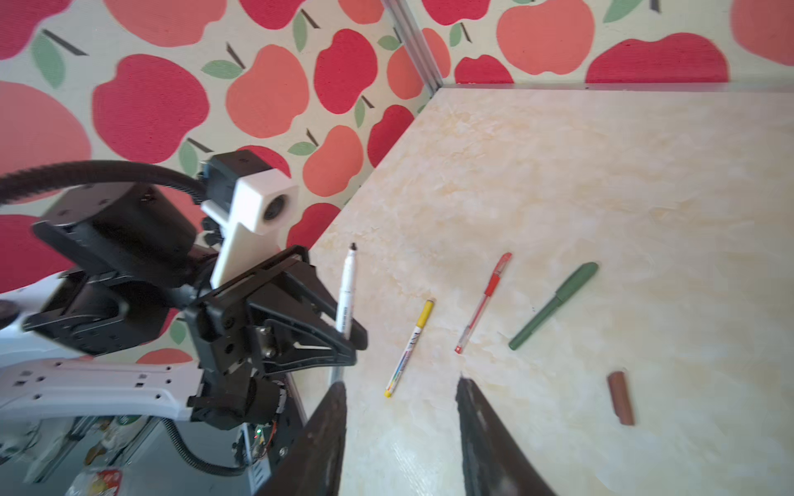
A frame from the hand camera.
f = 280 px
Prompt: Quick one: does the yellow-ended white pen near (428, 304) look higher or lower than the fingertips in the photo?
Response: In the photo, the yellow-ended white pen near (428, 304) appears higher than the fingertips.

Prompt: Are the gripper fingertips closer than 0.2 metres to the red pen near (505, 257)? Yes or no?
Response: no

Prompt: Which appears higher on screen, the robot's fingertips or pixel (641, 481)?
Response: In the frame, the robot's fingertips appear higher than pixel (641, 481).

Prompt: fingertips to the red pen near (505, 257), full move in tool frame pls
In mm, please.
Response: Using the gripper's own axes, the move from the fingertips to the red pen near (505, 257) is 152 millimetres right, 113 millimetres down and 287 millimetres forward.

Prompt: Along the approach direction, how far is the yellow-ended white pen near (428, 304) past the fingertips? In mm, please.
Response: The yellow-ended white pen near (428, 304): 279 millimetres.

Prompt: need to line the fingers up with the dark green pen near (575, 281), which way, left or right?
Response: Right.

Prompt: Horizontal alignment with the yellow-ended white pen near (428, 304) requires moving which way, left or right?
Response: Right, that's it.

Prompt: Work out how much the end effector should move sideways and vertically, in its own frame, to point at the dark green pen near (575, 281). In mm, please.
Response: To center the dark green pen near (575, 281) on the tool axis, the gripper moves 210 millimetres right and 104 millimetres down.

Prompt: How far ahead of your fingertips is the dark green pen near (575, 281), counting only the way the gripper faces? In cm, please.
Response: 21.7 centimetres forward.

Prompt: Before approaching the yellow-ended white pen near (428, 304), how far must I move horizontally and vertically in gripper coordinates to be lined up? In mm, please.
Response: The gripper should go 43 millimetres right and 186 millimetres down.

